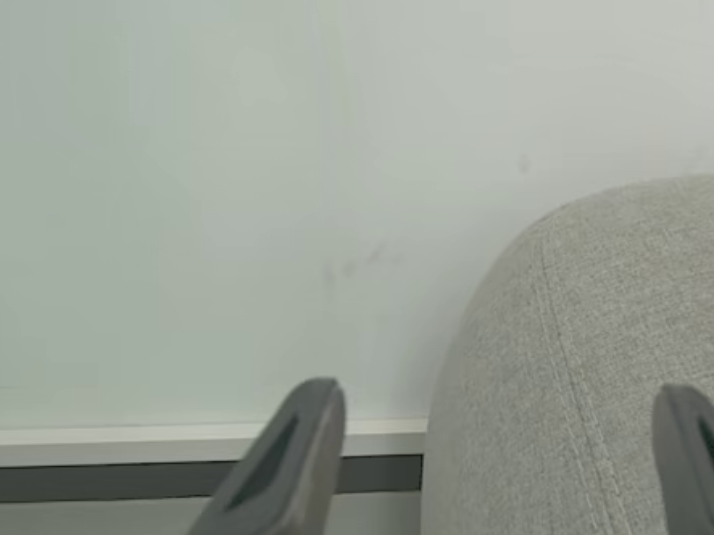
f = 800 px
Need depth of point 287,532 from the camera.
about 8.3 cm

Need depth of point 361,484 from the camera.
about 60.4 cm

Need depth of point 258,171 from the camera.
about 48.1 cm

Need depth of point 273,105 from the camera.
about 45.9 cm

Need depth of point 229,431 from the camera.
about 58.0 cm

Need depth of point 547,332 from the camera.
about 26.7 cm

